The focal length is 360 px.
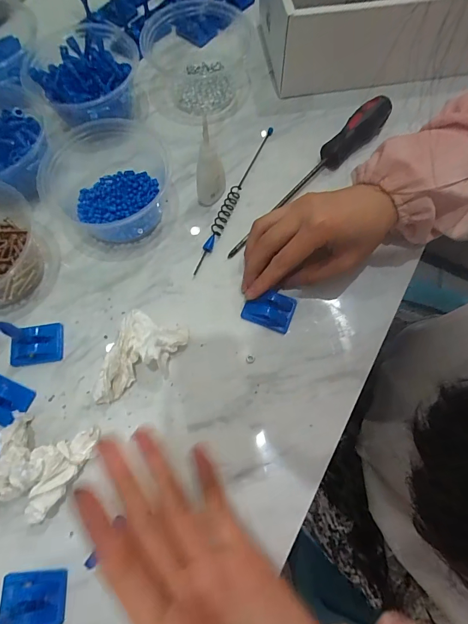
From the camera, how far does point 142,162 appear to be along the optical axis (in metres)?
0.384

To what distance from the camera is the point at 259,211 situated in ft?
1.197

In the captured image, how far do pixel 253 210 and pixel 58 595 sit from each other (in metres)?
0.353

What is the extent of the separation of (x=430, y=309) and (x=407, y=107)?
34.6 centimetres

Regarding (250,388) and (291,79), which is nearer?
(250,388)

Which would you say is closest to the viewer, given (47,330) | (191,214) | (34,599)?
(34,599)

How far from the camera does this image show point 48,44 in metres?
0.437

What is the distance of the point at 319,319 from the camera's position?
329mm

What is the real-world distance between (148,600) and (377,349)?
0.248 metres

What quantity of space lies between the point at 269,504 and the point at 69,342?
0.218 m

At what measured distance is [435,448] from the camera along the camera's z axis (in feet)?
0.880

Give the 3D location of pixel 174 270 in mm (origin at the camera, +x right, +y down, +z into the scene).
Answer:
(-57, -40, 351)

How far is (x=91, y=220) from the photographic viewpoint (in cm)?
35.4

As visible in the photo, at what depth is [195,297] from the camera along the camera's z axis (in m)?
0.339

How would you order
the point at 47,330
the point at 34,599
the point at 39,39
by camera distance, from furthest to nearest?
1. the point at 39,39
2. the point at 47,330
3. the point at 34,599

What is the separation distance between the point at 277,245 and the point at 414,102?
26.3 cm

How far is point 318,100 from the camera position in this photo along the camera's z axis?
41.3 cm

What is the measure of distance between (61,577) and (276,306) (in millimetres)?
264

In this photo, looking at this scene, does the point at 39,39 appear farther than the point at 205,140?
Yes

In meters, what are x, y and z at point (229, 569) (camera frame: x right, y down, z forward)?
(-0.002, 0.129, 0.182)

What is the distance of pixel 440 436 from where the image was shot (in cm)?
27.0

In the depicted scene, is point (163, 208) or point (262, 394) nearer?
point (262, 394)

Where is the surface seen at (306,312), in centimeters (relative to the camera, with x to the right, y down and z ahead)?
(6.6, 0.1, 33.1)
